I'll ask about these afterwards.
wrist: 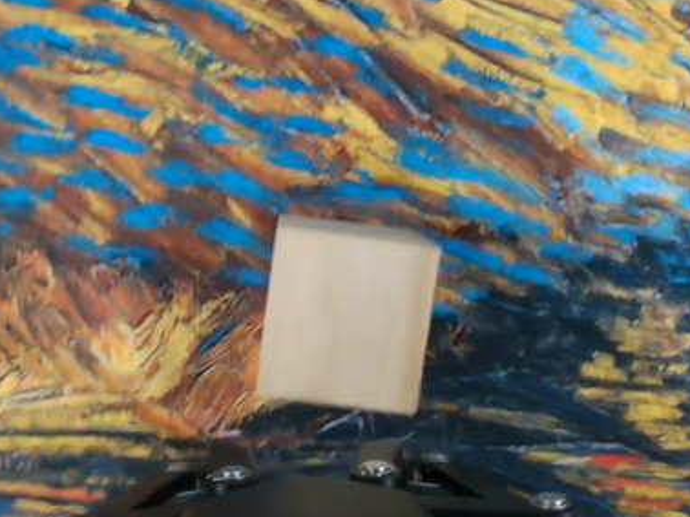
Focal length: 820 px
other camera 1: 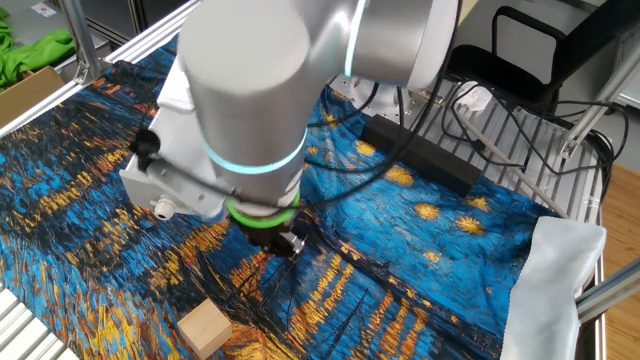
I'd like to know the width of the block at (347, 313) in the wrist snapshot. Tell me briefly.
6.0 centimetres
